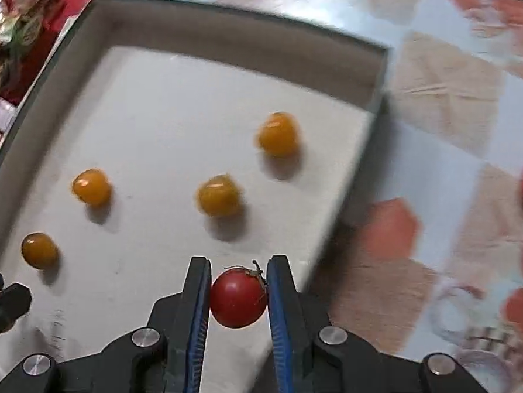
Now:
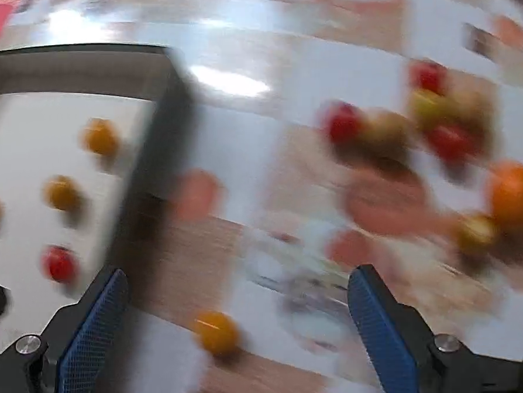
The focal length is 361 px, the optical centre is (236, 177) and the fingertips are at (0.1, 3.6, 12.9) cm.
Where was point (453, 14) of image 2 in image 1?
out of view
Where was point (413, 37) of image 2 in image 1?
out of view
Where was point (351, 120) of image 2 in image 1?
out of view
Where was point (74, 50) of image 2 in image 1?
[235, 15]
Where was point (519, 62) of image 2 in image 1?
out of view
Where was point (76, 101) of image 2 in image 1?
[226, 75]
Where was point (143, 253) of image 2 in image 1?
[321, 287]
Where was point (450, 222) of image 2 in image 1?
out of view
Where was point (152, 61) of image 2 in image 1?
[361, 57]
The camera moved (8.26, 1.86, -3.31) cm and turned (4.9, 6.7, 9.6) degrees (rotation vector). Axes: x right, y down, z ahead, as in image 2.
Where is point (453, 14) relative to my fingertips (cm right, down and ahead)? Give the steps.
Match in image 1: out of view, so can't triangulate
Estimated depth ≈ 20.3 cm
Right of the camera ≈ 15.5 cm
Down from the camera ≈ -11.6 cm
From the fingertips = (right, down, depth) − fingertips = (15.5, -11.6, 20.3) − (0.1, 3.6, 12.9) = (15.4, -15.2, 7.4) cm
Would the fingertips close on that exact spot? no
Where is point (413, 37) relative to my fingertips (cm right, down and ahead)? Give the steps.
Match in image 1: out of view, so can't triangulate
Estimated depth ≈ 20.5 cm
Right of the camera ≈ 11.7 cm
Down from the camera ≈ -9.3 cm
From the fingertips = (right, down, depth) − fingertips = (11.7, -9.3, 20.5) − (0.1, 3.6, 12.9) = (11.6, -12.9, 7.6) cm
Would the fingertips close on that exact spot? no
